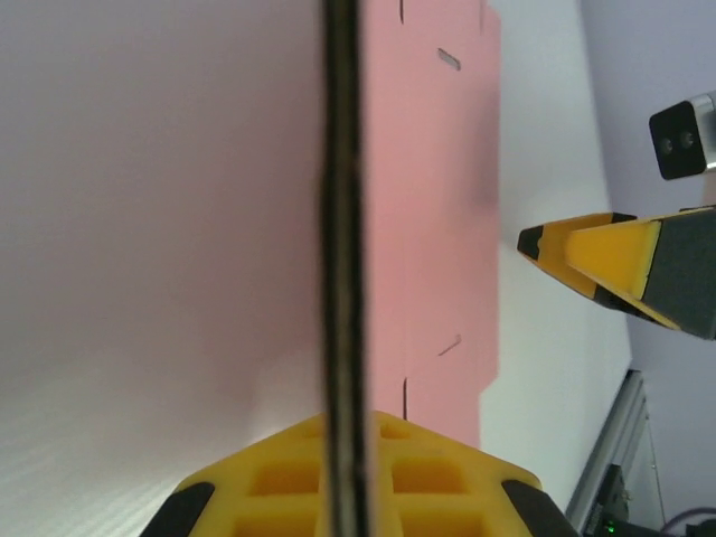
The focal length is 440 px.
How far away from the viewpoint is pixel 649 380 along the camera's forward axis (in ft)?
2.08

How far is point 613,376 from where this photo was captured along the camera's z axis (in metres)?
0.53

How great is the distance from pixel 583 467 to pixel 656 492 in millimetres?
350

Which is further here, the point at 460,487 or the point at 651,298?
the point at 651,298

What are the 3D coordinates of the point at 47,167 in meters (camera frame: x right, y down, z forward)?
(-0.086, -0.028, 0.122)

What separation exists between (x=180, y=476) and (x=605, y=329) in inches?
20.41

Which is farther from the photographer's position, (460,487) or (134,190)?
(134,190)

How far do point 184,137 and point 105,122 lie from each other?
2.5cm

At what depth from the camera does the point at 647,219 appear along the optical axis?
0.17 m

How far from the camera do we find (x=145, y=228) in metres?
0.14

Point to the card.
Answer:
[436,224]

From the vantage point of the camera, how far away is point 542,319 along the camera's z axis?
0.37 meters

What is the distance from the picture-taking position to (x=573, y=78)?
1.644 feet

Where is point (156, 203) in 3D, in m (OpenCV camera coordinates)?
(-0.065, -0.021, 0.143)

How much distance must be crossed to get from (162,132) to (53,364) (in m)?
0.08

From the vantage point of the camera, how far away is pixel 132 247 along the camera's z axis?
137 mm

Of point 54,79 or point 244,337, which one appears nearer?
point 54,79

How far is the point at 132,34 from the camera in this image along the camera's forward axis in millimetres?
141
